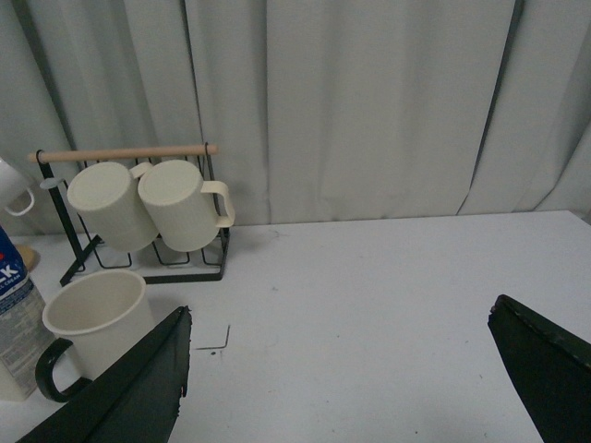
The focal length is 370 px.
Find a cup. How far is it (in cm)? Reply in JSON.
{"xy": [99, 316], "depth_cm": 41.1}
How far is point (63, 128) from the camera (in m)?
0.531
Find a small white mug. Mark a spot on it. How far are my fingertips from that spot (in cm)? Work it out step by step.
Where the fingertips would meet: at (324, 308), depth ≈ 10.0 cm
Small white mug: at (103, 196), depth ≈ 41.4 cm
Forward = object depth - fingertip depth = 41.4 - 10.0 = 31.4 cm
Right of the fingertips ≈ -22.6 cm
Down from the fingertips ≈ -5.6 cm
Straight-line distance = √(forward² + right² + down²) = √(31.4² + (-22.6)² + (-5.6)²) = 39.1 cm
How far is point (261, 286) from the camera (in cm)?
50.5
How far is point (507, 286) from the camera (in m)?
0.490
